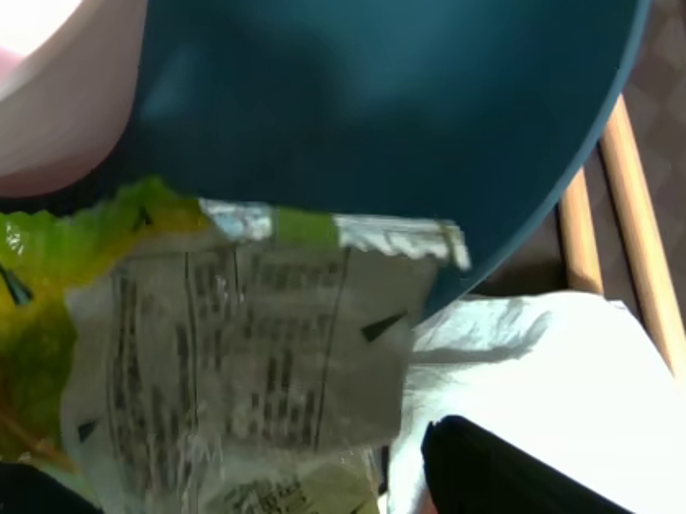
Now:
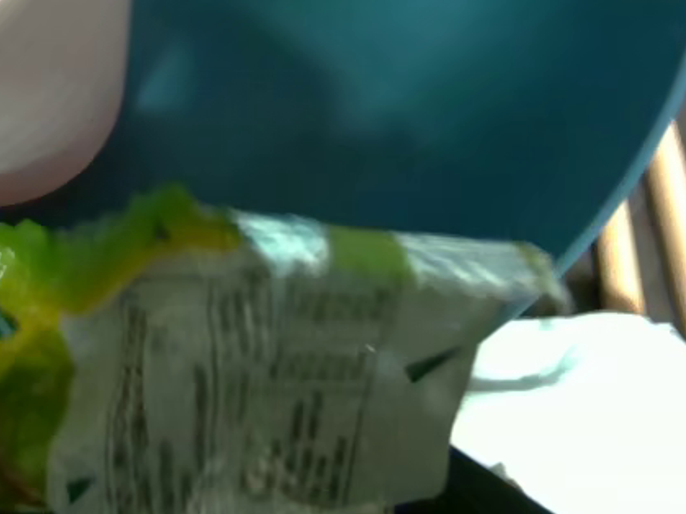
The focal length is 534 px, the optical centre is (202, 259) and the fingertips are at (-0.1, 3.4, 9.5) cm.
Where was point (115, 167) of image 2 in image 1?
[126, 163]
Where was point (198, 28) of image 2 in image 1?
[200, 37]
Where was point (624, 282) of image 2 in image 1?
[586, 263]
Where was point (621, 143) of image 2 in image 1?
[575, 131]
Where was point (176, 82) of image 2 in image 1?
[182, 85]
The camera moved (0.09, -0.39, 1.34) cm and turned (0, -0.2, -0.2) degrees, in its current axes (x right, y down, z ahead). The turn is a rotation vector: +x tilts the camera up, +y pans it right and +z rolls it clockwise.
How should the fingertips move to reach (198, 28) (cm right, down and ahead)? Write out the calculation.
In image 1: (200, 37)
Lens distortion: small
Corrected for the turn = (200, 37) rotated by (0, 0.2, 0.2) degrees = (203, 37)
Shift in y = 37 - 28 = 9 px, too small to triangulate
Depth by eye ≈ 13.0 cm
Right of the camera = (x - centre x) × depth / focal length = (198 - 202) × 13.0 / 534 = -0.1 cm
Down from the camera = (y - centre y) × depth / focal length = (28 - 259) × 13.0 / 534 = -5.6 cm
Offset = (right, down, depth) - fingertips = (-0.1, -5.6, 13.0) - (-0.1, 3.4, 9.5) = (0.0, -9.0, 3.5) cm
Between the fingers? no
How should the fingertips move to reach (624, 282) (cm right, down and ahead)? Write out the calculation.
In image 1: (586, 263)
Lens distortion: small
Corrected for the turn = (586, 263) rotated by (0, 0.2, 0.2) degrees = (589, 264)
Shift in x = 589 - 624 = -35 px
Pixels from centre = 589 - 202 = 387 px
Depth = (focal length × move right - pixels from centre × move ahead) / shift = (534 × 0.09 - 387 × 1.34) / (-35) = (48.06 - 518.58) / (-35) = -470.52 / (-35) = 13.4 cm
Right of the camera = (x - centre x) × depth / focal length = (624 - 202) × 13.4 / 534 = 10.6 cm
Down from the camera = (y - centre y) × depth / focal length = (282 - 259) × 13.4 / 534 = 0.6 cm
Offset = (right, down, depth) - fingertips = (10.6, 0.6, 13.4) - (-0.1, 3.4, 9.5) = (10.7, -2.8, 3.9) cm
Between the fingers? no
